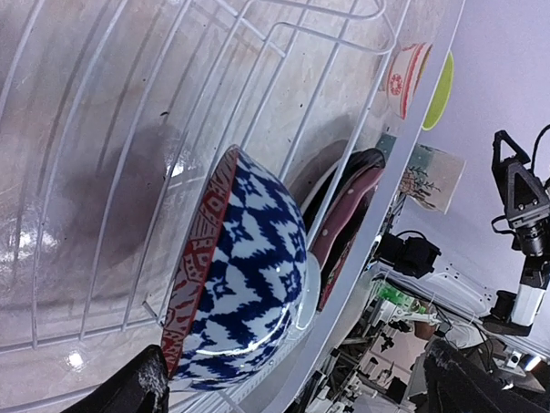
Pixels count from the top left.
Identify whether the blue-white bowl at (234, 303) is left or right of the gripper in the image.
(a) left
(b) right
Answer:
(a) left
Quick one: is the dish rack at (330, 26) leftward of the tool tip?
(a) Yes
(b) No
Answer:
(b) No
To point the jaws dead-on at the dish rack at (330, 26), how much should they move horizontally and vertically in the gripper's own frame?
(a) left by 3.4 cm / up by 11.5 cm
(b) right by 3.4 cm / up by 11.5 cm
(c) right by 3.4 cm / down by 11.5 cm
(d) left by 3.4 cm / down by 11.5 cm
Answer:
(b) right by 3.4 cm / up by 11.5 cm
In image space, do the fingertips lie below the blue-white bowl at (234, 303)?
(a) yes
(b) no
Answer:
(a) yes
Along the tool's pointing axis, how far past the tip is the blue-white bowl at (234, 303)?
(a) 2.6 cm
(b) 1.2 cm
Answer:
(b) 1.2 cm
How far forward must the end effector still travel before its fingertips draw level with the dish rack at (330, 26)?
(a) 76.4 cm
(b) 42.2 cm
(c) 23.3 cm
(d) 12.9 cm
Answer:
(c) 23.3 cm
